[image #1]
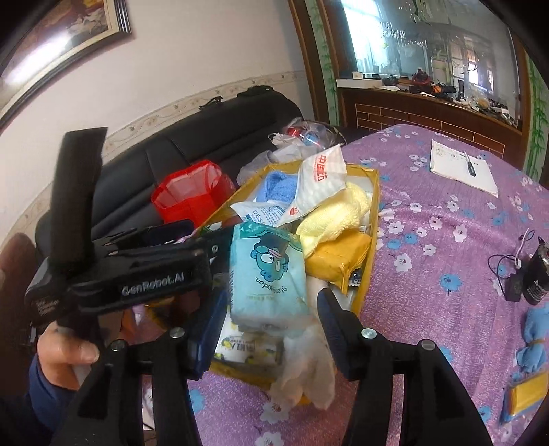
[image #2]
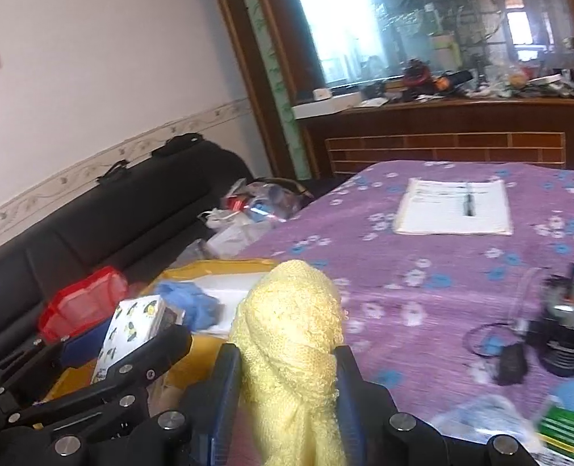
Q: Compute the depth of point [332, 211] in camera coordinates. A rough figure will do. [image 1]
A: 6 inches.
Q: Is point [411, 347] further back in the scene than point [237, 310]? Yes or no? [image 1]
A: No.
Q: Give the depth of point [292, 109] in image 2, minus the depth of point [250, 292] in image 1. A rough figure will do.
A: 53 inches.
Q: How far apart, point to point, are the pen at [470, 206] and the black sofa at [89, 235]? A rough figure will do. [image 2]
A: 46 inches.
